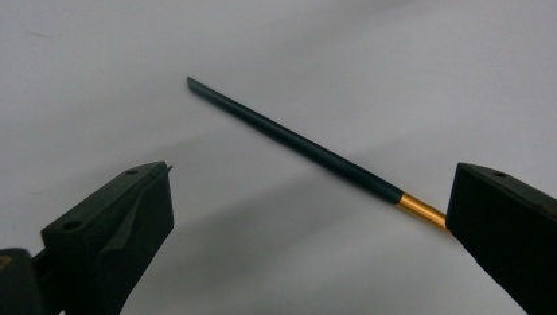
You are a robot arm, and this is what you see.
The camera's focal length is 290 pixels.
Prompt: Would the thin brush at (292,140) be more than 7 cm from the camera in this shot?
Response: yes

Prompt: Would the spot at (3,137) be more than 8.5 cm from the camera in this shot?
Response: yes

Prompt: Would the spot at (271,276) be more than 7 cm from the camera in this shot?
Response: yes

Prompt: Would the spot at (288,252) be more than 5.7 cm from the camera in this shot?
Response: yes

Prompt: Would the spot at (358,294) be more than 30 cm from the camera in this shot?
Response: no

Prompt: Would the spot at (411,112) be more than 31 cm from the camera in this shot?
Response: no

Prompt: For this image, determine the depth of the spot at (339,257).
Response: 12.8 cm

